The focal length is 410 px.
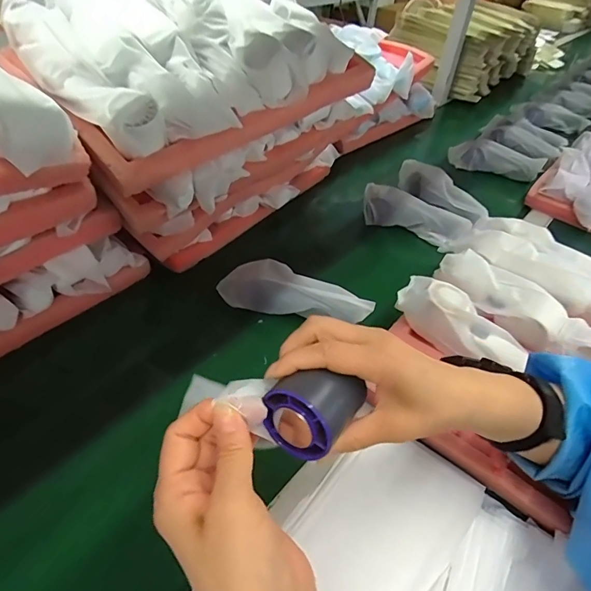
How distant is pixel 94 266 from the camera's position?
0.538 m

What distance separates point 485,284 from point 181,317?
0.508 meters

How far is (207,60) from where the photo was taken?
529mm

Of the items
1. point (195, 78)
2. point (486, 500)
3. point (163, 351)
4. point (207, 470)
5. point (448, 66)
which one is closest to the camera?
point (207, 470)

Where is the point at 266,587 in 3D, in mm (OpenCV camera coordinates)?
(-13, 132, 187)

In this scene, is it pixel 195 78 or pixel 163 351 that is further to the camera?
pixel 163 351

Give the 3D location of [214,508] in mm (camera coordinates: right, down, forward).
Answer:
(-39, 104, 200)

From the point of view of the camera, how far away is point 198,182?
529 mm

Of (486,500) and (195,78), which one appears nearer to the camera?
(486,500)

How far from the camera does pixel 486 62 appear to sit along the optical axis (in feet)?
4.019

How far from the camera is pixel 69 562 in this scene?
0.415m

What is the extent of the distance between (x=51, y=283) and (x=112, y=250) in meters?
0.085

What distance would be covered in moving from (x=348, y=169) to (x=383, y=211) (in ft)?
1.037

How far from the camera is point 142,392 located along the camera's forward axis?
0.718 meters

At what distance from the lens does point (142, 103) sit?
44.9cm

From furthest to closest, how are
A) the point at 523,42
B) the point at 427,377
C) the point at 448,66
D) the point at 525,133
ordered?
the point at 523,42, the point at 448,66, the point at 525,133, the point at 427,377

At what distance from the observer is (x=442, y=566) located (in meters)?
0.350

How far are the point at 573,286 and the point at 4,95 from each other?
663mm

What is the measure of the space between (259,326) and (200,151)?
0.234 metres

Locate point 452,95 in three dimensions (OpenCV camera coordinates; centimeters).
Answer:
(47.3, -60.1, 124.0)

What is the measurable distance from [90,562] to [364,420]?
35.4cm

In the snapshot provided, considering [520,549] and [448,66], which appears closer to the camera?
[520,549]

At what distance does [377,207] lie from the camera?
2.378 feet
